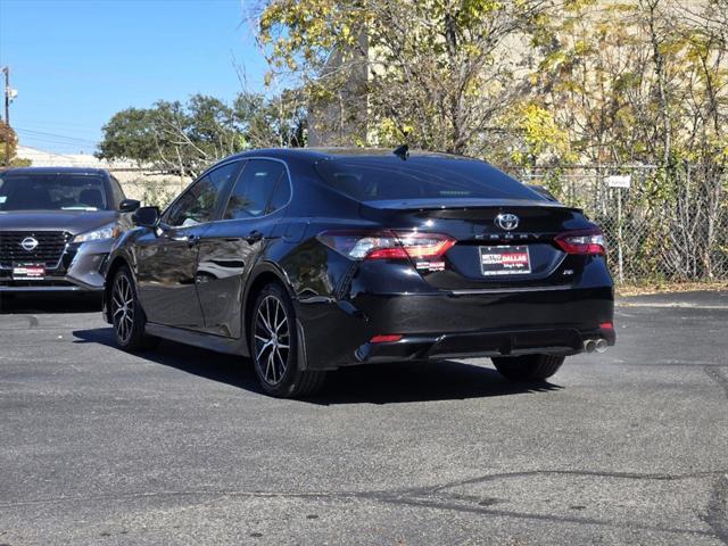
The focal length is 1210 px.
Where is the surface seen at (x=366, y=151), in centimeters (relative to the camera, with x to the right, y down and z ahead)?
(2, -84, 838)

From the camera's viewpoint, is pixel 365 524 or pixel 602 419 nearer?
pixel 365 524

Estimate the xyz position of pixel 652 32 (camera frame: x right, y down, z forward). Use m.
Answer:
(4.55, -3.79, 19.11)

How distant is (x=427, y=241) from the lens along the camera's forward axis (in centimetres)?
687

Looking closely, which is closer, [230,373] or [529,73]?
[230,373]

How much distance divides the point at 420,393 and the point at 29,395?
2490 mm

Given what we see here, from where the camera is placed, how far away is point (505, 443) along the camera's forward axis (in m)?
6.09

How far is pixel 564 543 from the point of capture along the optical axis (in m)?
4.35

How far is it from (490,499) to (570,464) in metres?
0.77

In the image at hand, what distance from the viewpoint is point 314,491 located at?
510 centimetres

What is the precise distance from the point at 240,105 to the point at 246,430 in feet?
42.9

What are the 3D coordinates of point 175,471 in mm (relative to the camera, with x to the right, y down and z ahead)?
(-852, 898, 5484)

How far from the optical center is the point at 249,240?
7.84 meters

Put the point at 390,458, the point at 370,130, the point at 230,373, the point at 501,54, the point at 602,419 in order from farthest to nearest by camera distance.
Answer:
the point at 501,54, the point at 370,130, the point at 230,373, the point at 602,419, the point at 390,458

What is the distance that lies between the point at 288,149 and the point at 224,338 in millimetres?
1356

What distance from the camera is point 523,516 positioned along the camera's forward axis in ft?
15.4

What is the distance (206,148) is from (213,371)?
44.6 ft

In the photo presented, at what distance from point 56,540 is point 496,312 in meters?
3.29

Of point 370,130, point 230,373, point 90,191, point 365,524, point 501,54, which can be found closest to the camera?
point 365,524

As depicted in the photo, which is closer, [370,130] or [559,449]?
[559,449]

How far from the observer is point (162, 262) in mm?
9234

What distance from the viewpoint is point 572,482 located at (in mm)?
5238

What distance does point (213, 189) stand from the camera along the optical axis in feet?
29.2
